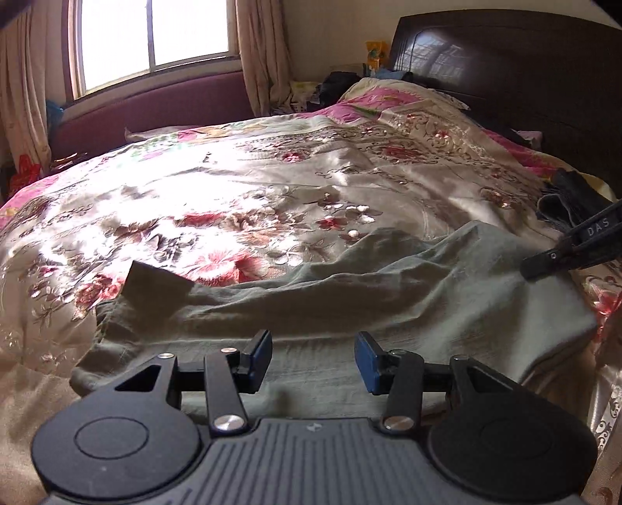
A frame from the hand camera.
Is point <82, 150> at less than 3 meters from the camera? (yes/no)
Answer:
yes
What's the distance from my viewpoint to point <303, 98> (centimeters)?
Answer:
The depth is 183.8 centimeters.
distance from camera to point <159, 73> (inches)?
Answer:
62.6 inches.
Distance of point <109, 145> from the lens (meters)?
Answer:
It's about 1.584 meters away.
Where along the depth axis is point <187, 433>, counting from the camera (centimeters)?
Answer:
Depth: 5.3 centimeters.
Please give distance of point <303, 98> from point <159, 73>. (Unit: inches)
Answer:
Best guess: 45.5 inches.
